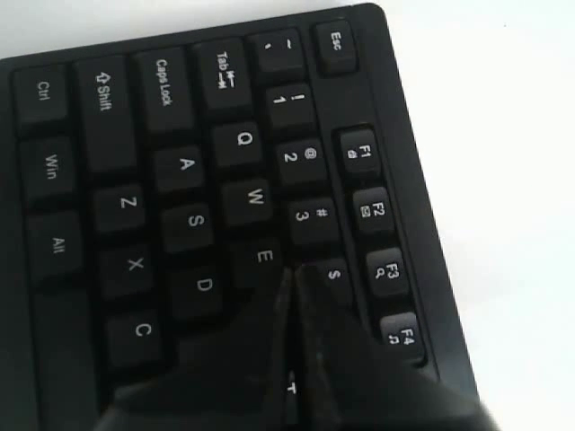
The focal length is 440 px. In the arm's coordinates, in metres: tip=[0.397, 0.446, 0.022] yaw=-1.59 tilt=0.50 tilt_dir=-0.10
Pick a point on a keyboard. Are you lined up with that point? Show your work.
Keyboard: at (181, 166)
Where the gripper would land: (290, 317)
Offset right in the image ~ -0.035 m
Offset up in the image ~ 0.044 m
Image right, in the arm's axes = (cos(yaw), sin(yaw)) = (cos(-1.59), sin(-1.59)) = (-0.019, -1.000)
Image up, in the arm's axes = (-sin(yaw), cos(yaw)) = (1.000, -0.019)
Move = offset right * image right + offset up * image up = -0.035 * (-0.019, -1.000) + 0.044 * (1.000, -0.019) = (0.045, 0.034) m
New position = tip + move = (0.397, 0.446) + (0.045, 0.034) = (0.442, 0.480) m
Distance to move = sqrt(0.045**2 + 0.034**2) = 0.056 m
Lined up (within 0.02 m)? 0.056 >= 0.02, so no
